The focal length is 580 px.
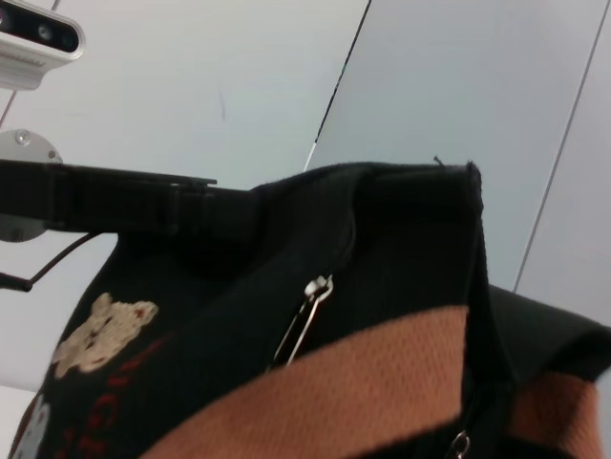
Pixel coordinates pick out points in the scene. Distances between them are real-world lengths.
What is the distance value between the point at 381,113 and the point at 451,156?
0.161 m

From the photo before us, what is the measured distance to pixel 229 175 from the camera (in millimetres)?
844

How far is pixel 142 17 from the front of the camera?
0.737 metres

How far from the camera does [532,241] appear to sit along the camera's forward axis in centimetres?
60.4

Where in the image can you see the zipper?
(310, 304)

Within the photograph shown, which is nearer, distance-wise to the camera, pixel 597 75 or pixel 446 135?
pixel 597 75

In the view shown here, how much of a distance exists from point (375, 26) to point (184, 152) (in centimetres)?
37.3

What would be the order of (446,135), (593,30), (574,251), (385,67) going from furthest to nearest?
(385,67), (446,135), (593,30), (574,251)

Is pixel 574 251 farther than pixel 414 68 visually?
No

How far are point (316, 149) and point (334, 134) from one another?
39mm

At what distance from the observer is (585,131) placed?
61.2cm

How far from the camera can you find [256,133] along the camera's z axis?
33.93 inches

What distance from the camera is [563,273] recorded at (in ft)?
1.870

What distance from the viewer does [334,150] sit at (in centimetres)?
88.1

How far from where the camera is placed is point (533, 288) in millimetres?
584

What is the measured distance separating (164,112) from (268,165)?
0.592ft

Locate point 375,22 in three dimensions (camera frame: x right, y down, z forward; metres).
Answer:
(0.102, -0.332, 0.927)

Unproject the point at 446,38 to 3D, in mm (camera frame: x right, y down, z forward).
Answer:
(185, -264, 801)
